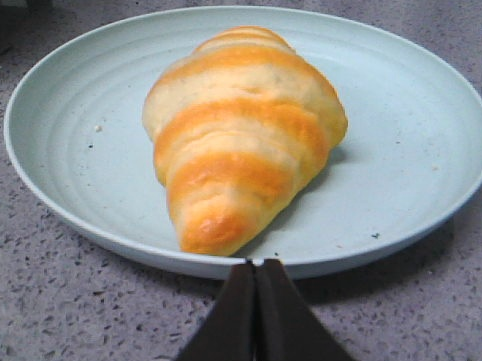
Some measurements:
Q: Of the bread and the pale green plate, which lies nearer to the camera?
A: bread
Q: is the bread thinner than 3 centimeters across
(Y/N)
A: N
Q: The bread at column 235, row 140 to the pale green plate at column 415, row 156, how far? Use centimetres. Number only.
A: 9.3
